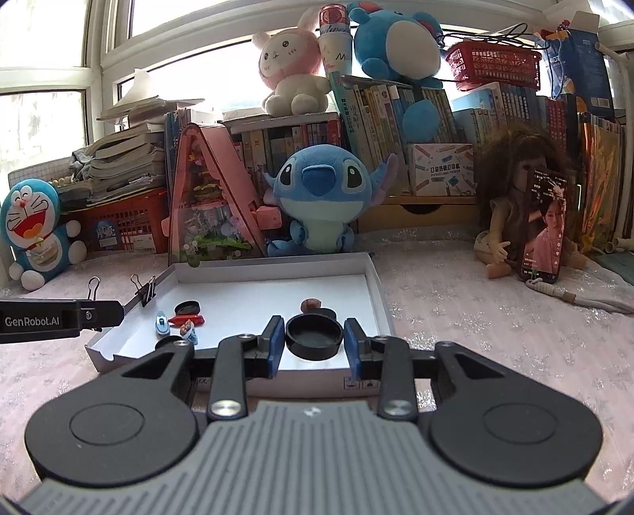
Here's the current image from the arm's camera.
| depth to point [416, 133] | 49cm. |
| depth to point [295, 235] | 45cm. |
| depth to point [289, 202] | 43cm. |
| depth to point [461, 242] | 48cm. |
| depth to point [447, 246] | 48cm. |
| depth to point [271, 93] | 59cm. |
